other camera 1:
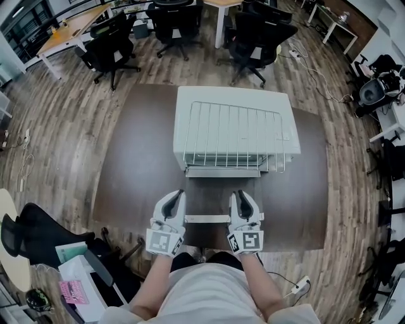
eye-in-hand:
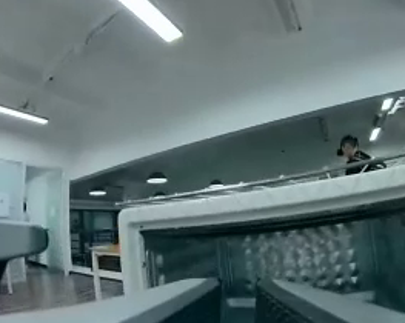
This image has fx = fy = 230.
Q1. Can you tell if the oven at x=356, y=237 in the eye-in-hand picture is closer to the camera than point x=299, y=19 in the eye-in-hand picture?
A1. Yes.

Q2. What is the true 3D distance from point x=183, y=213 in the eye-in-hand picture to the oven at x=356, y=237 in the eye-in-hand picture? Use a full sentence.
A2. Going straight from point x=183, y=213 in the eye-in-hand picture to the oven at x=356, y=237 in the eye-in-hand picture covers 0.32 m.

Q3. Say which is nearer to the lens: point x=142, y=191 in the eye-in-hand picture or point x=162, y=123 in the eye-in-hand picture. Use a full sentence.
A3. Between point x=142, y=191 in the eye-in-hand picture and point x=162, y=123 in the eye-in-hand picture, the one more in the foreground is point x=162, y=123 in the eye-in-hand picture.

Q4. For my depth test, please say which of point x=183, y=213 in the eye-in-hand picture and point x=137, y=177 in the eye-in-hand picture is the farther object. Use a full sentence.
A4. Comparing how far point x=183, y=213 in the eye-in-hand picture and point x=137, y=177 in the eye-in-hand picture are from the camera, the farther is point x=137, y=177 in the eye-in-hand picture.

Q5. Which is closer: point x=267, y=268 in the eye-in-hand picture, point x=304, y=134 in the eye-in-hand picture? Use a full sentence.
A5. Between point x=267, y=268 in the eye-in-hand picture and point x=304, y=134 in the eye-in-hand picture, the one that comes first in depth is point x=267, y=268 in the eye-in-hand picture.

